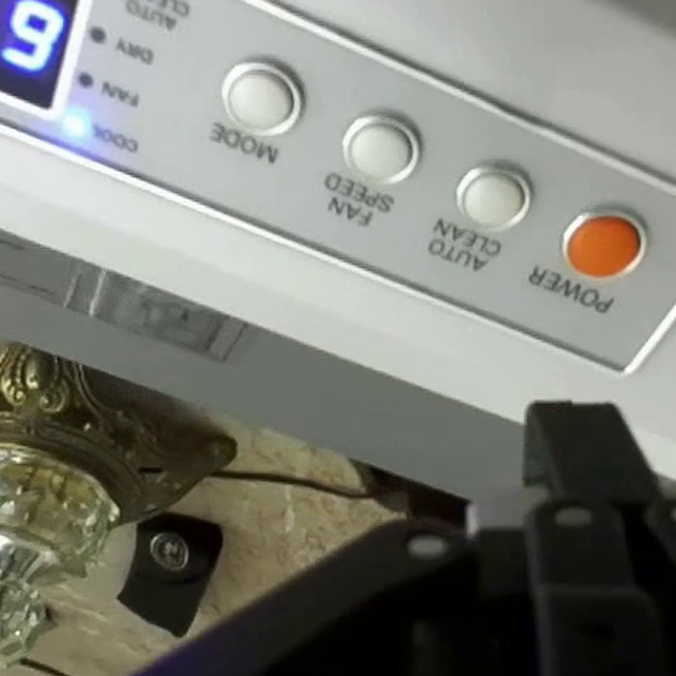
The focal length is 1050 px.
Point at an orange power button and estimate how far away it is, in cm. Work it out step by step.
Pixel: (603, 242)
Edges: (565, 247), (642, 247)
Apparent size = 642 − 565 = 77 px
Real size ≈ 1.7 cm
Depth = focal length × real size / apparent size = 1050 × 1.7 / 77 = 23.2 cm
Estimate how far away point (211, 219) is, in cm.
22.4
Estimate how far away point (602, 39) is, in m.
0.20
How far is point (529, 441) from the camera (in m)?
0.16
